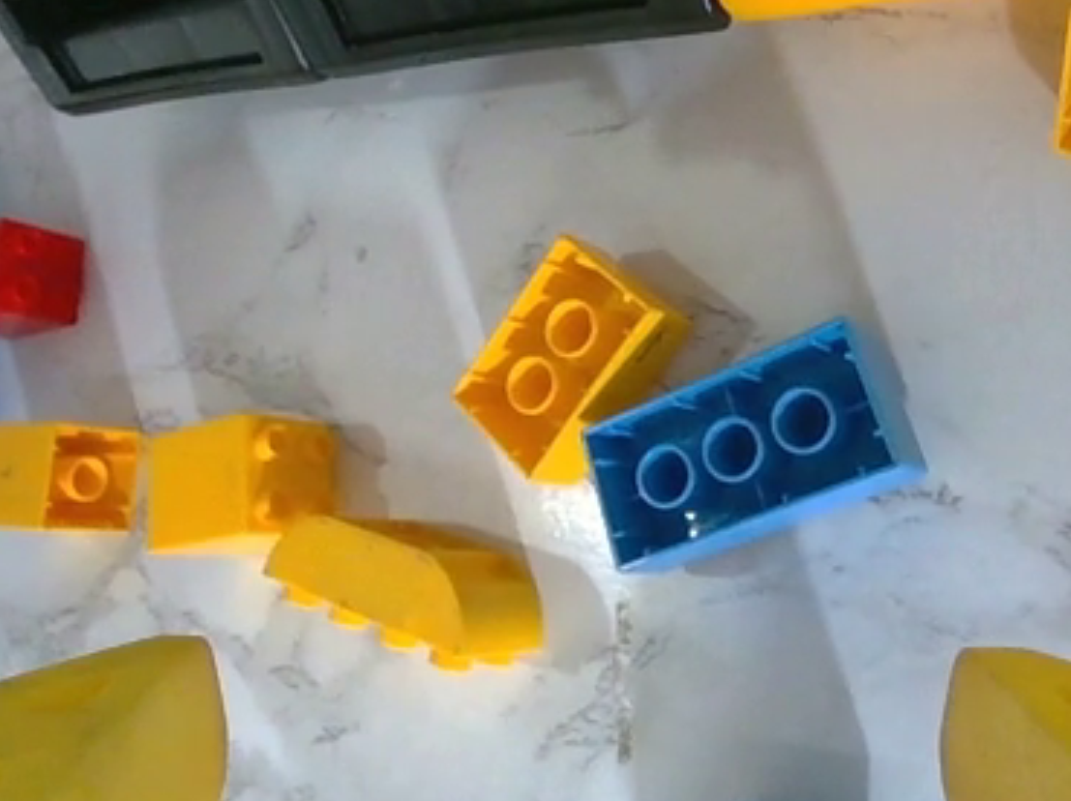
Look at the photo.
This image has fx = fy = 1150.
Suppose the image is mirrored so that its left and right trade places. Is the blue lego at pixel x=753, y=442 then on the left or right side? left
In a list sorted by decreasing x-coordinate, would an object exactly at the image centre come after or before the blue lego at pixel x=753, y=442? after
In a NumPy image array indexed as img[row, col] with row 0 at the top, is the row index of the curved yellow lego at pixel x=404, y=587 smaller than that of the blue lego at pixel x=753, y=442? no
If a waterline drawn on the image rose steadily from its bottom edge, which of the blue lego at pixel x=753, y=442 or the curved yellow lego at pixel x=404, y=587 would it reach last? the blue lego
